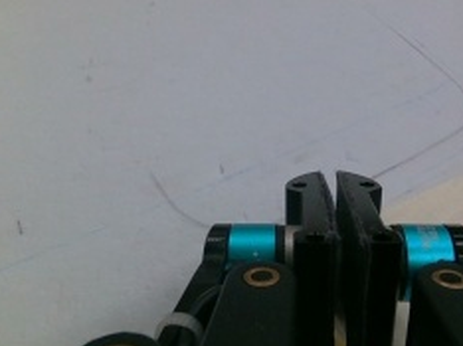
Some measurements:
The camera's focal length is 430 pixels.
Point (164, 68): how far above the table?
about 0.0 cm
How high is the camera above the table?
about 12.0 cm
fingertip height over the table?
about 2.7 cm
